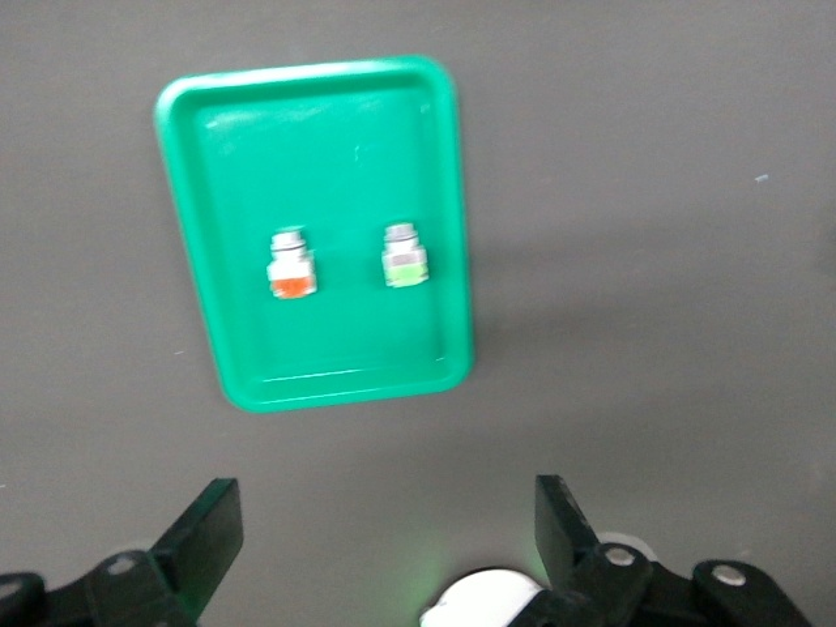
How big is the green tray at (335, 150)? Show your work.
True size ≈ 33.4 cm
Edges: (301, 66), (335, 403)
Size in pixels = √((335 - 301)² + (403 - 66)²) = 339 px
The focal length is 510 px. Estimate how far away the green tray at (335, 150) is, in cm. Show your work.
Distance from the camera = focal length · true size / size in pixels = 510 · 33.4 / 339 = 50.2 cm
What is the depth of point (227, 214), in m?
0.501
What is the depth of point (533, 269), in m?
0.546
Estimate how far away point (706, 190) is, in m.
0.530
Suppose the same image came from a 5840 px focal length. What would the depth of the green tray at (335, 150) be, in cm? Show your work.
Distance from the camera = focal length · true size / size in pixels = 5840 · 33.4 / 339 = 575.4 cm
